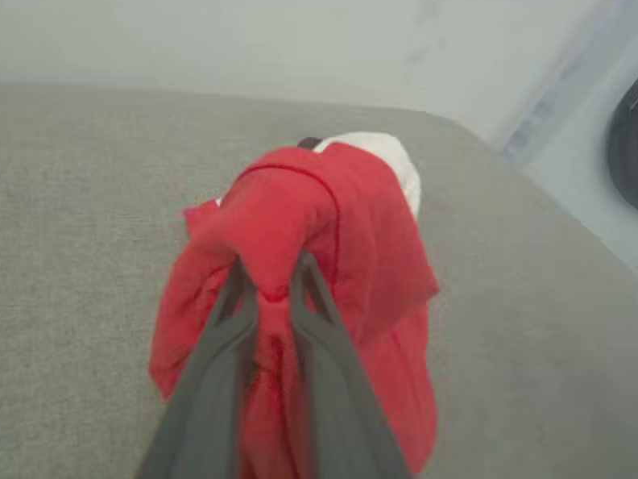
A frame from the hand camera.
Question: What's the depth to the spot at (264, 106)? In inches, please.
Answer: approximately 16.4 inches

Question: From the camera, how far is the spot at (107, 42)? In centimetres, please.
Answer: approximately 47.0 centimetres

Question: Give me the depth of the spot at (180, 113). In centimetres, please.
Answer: approximately 34.8 centimetres

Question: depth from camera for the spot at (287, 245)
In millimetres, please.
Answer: approximately 94 millimetres

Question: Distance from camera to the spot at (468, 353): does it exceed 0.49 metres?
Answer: no

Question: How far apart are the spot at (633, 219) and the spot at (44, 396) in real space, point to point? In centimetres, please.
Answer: approximately 137.4 centimetres

